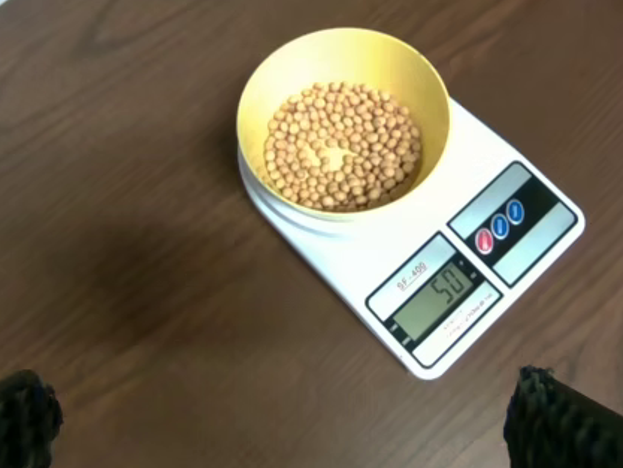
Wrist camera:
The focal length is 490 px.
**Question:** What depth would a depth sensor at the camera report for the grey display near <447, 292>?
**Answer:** 11.9 inches

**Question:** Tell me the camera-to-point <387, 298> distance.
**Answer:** 11.8 inches

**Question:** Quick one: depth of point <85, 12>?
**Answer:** 16.4 inches

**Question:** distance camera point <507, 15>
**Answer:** 15.6 inches

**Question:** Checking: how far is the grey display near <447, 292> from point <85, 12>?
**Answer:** 15.1 inches

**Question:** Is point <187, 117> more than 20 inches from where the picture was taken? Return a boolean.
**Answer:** false

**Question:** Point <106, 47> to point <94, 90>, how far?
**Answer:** 1.7 inches

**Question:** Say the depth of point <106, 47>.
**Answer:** 15.8 inches

